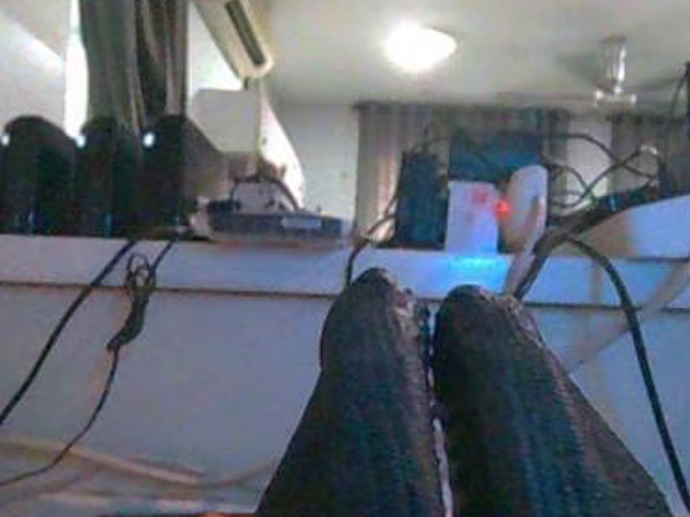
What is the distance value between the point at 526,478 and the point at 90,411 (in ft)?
1.941

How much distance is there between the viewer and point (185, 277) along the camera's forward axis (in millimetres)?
590

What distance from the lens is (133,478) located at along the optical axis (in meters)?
0.585

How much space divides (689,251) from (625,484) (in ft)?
1.765

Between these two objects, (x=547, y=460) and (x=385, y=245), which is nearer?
(x=547, y=460)

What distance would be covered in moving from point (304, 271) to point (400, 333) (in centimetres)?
50.2

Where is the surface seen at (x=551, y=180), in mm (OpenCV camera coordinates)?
(169, -64, 617)

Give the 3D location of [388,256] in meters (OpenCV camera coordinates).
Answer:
(0.032, 0.000, 0.583)

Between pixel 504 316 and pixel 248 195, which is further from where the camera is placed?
pixel 248 195

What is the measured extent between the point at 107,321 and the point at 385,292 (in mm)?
554

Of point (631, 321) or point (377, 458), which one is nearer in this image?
point (377, 458)

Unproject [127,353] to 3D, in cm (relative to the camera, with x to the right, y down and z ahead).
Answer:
(-17.8, 7.8, 60.4)

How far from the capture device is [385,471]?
62 millimetres

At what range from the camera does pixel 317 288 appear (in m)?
0.582

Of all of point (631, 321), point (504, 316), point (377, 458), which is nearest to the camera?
point (377, 458)

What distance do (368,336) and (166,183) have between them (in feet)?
1.949

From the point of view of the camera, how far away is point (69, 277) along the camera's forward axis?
0.591m

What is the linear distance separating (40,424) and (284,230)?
260 millimetres

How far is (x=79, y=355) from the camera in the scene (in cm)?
60.5

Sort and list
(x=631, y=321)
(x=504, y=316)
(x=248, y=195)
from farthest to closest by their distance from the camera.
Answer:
(x=248, y=195), (x=631, y=321), (x=504, y=316)

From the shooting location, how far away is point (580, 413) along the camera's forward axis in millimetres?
71

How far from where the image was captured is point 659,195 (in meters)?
0.573

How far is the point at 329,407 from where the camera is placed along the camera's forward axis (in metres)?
0.070
